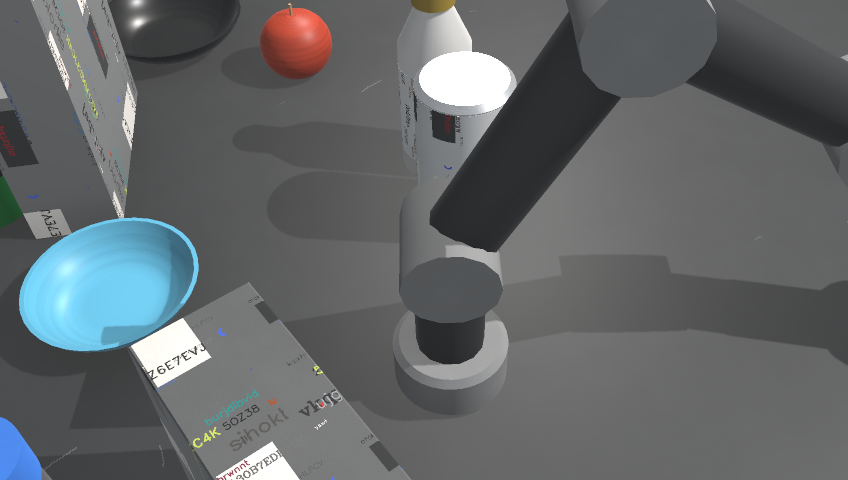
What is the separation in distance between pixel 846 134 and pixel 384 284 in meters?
0.299

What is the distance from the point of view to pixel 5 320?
1.894 feet

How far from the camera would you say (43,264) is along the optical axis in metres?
0.579

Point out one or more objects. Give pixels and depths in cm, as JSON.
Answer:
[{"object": "bowl", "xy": [109, 285], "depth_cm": 59.1}]

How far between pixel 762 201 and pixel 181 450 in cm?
45.0

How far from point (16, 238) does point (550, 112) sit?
0.443 meters

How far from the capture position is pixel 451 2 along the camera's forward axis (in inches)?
22.43

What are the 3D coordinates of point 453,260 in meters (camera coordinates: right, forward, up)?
(0.014, 0.421, -0.010)

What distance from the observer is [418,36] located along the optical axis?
0.580m

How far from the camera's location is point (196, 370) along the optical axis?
1.206 feet

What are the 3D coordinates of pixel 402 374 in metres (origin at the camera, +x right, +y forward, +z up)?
(-0.013, 0.508, -0.080)

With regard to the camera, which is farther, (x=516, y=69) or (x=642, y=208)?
(x=516, y=69)

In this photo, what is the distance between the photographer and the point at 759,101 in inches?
15.51

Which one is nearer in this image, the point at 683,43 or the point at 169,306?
the point at 683,43

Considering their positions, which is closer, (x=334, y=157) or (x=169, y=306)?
(x=169, y=306)

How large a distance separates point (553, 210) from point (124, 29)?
0.444m

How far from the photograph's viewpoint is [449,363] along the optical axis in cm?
49.9

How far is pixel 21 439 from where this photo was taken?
0.820 feet
